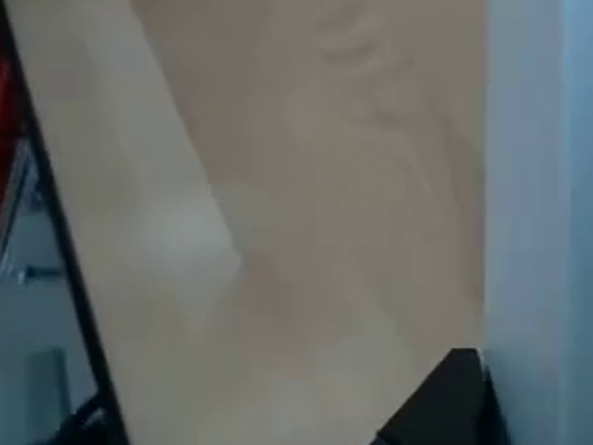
Operator: how far between the spot at pixel (x=447, y=299) and the rail at (x=581, y=196)
Robot: 8.3cm
Operator: How far is the rail at (x=581, y=196) from me, looking through this camera?
Robot: 4.8cm
Operator: Depth to the spot at pixel (x=307, y=312), please.
Robot: 16.7cm
Operator: depth of the spot at pixel (x=266, y=141)
Robot: 18.3cm
Operator: Find the difference in distance from the camera, the spot at pixel (x=285, y=404) versus the spot at pixel (x=447, y=299).
Robot: 4.8cm
Operator: Taking 6cm as the threshold, is the spot at pixel (x=464, y=112) beyond it from the camera? Reply YES or NO.
Robot: YES
Operator: What distance separates the spot at pixel (x=447, y=15) from the camera?
Robot: 13.0cm
Operator: please estimate depth for the spot at pixel (x=171, y=326)
Robot: 23.5cm
